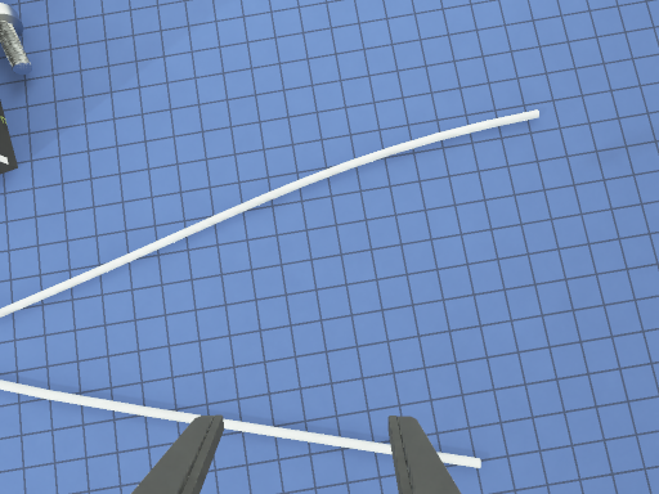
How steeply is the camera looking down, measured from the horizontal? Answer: 83°
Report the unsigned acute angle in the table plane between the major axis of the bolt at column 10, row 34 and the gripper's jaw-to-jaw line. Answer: 63°
